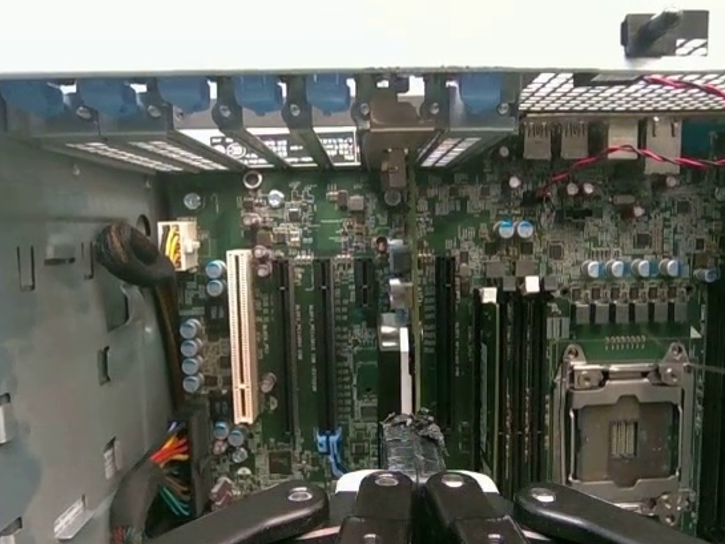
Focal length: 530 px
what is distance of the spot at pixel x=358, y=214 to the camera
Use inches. 10.4
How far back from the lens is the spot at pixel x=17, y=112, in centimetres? 15.6
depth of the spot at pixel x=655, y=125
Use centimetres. 22.9
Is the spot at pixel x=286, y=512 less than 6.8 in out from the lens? Yep.
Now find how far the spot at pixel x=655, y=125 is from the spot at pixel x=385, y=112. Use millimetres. 147
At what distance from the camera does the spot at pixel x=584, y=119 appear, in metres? 0.233
